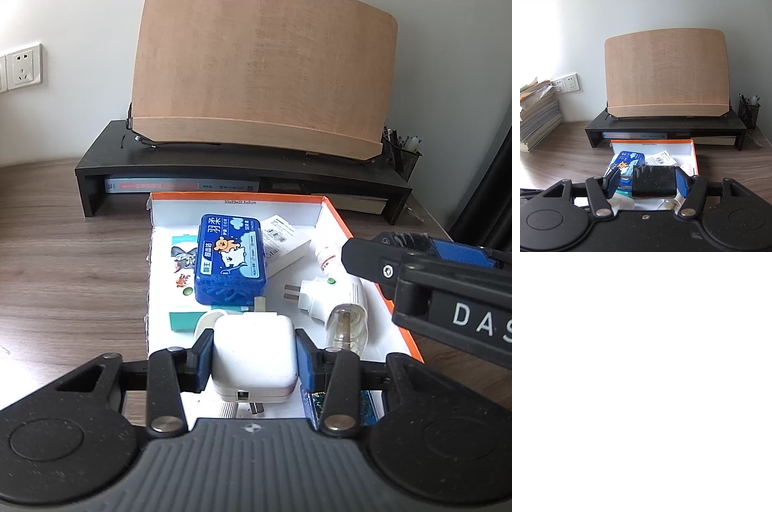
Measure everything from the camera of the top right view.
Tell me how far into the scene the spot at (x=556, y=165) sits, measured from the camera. Roughly 40.8 centimetres
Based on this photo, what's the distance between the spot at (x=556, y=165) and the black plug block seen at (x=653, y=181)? Roughly 42.9 centimetres
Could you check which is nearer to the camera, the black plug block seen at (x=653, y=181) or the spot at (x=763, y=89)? The black plug block seen at (x=653, y=181)
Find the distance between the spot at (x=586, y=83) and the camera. Roughly 60.8 centimetres
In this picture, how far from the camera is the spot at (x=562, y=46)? Roughly 54.2 centimetres
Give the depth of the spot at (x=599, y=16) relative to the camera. Roughly 45.4 centimetres
